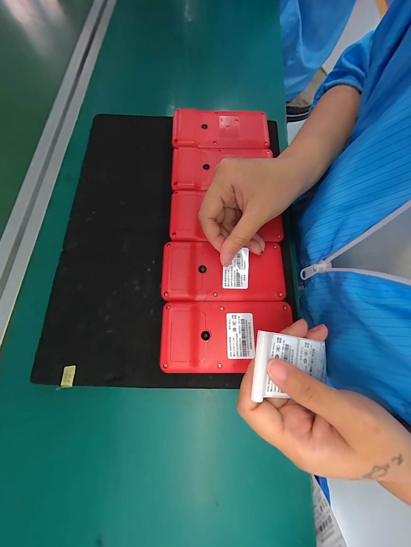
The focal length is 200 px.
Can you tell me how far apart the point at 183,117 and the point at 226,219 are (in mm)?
167

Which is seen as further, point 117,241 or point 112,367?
point 117,241

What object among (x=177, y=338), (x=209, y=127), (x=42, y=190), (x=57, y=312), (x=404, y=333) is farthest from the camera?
(x=42, y=190)

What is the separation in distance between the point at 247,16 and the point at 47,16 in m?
1.414

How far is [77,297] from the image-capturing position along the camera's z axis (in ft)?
0.668

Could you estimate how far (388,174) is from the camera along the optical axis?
175 millimetres

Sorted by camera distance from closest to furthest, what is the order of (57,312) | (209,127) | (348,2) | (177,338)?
(177,338)
(57,312)
(209,127)
(348,2)

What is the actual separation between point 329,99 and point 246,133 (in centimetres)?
10.4

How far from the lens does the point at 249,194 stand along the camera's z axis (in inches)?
6.46

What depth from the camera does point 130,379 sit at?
0.183 metres

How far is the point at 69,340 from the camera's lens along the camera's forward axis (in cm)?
19.2

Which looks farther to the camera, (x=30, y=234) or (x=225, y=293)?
(x=30, y=234)

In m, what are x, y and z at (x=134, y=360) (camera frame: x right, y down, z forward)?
(-0.067, 0.082, 0.188)

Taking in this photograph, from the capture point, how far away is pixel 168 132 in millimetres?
272

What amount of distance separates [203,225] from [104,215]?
13.2 centimetres

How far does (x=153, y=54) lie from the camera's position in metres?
0.470

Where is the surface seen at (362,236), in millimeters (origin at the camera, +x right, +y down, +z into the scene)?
(107, -25, 136)

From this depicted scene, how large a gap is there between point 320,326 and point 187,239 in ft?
0.469

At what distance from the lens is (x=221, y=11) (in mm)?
434

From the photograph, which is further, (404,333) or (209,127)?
(209,127)

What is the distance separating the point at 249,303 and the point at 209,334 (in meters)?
0.048

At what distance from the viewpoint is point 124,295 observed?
0.205 m

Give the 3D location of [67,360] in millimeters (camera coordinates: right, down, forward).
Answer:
(-129, 81, 187)
